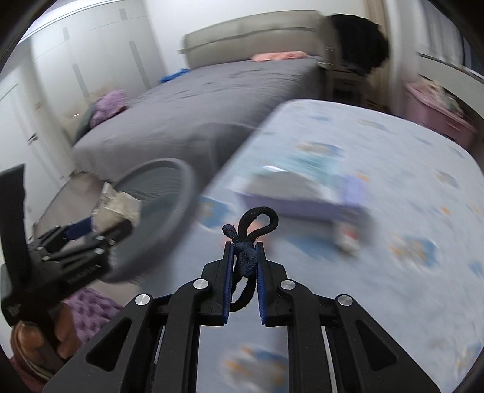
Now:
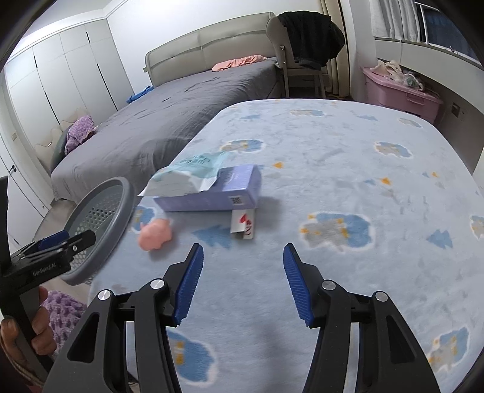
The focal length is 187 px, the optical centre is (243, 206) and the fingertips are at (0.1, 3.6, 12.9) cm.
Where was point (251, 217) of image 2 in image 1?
[352, 230]
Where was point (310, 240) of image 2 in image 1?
[400, 259]
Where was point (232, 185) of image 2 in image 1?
[347, 197]
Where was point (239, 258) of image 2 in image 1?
[343, 272]
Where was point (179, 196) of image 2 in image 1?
[285, 198]
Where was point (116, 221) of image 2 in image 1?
[182, 213]
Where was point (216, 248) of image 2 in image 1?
[318, 259]
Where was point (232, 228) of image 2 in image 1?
[335, 240]
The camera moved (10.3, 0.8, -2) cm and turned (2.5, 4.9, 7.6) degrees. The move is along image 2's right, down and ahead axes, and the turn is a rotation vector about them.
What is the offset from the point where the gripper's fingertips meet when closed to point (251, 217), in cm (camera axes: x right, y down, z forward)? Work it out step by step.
Same point in image 1: (352, 230)
Lens distortion: too large to triangulate
Depth ≈ 21.7 cm
Right of the camera = (x - centre x) · depth / focal length = (251 - 243) · 21.7 / 187 = 0.9 cm
Down from the camera = (y - centre y) · depth / focal length = (217 - 206) · 21.7 / 187 = 1.3 cm
From the fingertips = (right, down, depth) - fingertips = (0.9, 1.3, 21.7) - (0.1, 3.6, 12.9) = (0.8, -2.3, 8.8) cm
Would closing now pinch that exact spot? no
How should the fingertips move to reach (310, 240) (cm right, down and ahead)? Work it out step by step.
Same point in image 1: (400, 259)
Lens distortion: too large to triangulate
Depth ≈ 18.9 cm
Right of the camera ≈ 7.2 cm
Down from the camera ≈ 3.7 cm
From the fingertips = (right, down, depth) - fingertips = (7.2, 3.7, 18.9) - (0.1, 3.6, 12.9) = (7.1, 0.1, 6.0) cm
Would closing now pinch that exact spot? no
